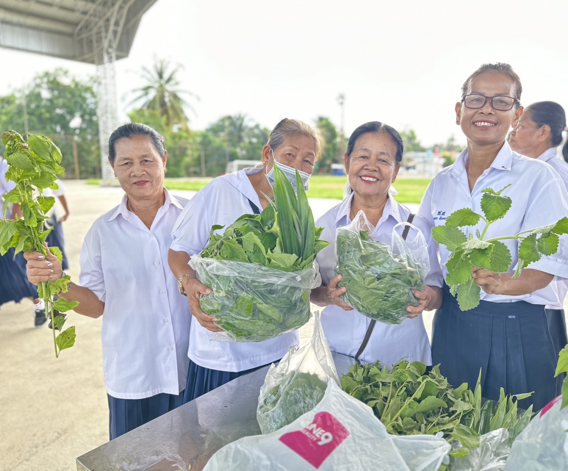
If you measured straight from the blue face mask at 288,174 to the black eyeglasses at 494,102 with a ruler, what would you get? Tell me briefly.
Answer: Roughly 0.60 m.
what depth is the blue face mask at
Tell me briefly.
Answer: Roughly 1.71 m.
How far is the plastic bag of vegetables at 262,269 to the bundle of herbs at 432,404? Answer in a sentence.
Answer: I get 0.45 m.
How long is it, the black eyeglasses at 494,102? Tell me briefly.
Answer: 0.16 m, roughly.
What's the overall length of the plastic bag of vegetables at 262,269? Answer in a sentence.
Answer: It's about 0.38 m long.
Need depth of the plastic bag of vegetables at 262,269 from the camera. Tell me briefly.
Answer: Roughly 1.28 m.
